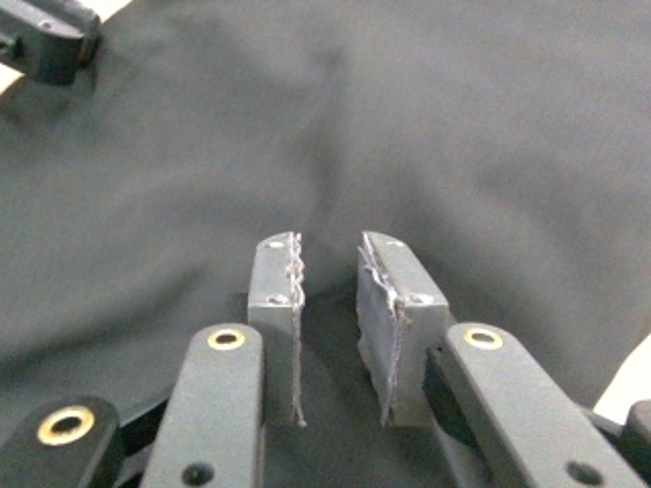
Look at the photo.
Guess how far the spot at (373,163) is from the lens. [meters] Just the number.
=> 0.149
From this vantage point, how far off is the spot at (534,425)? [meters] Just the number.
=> 0.055
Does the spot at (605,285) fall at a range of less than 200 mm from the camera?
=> Yes.
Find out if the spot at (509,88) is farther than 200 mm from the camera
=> No.
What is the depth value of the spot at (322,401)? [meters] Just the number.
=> 0.102
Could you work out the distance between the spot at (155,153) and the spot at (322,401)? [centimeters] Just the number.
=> 11.5
